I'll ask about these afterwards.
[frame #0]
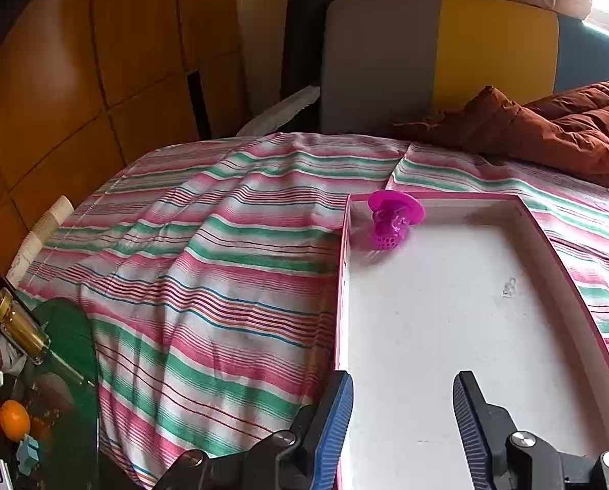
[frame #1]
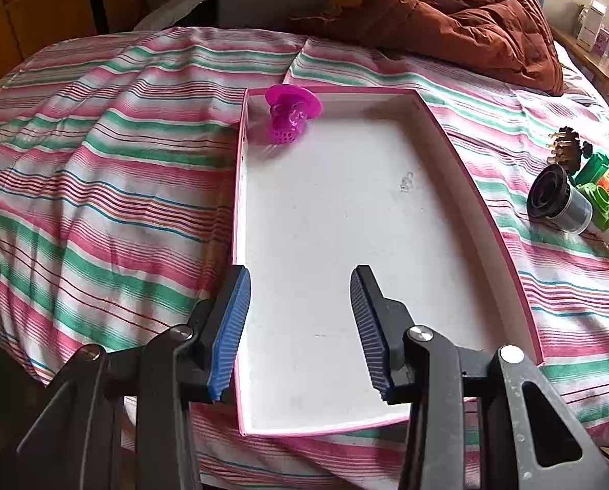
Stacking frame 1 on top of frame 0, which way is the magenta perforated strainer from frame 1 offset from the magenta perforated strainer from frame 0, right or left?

left

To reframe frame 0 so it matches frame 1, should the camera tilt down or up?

down

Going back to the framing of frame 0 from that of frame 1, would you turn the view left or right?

left

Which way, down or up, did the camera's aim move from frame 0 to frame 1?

down

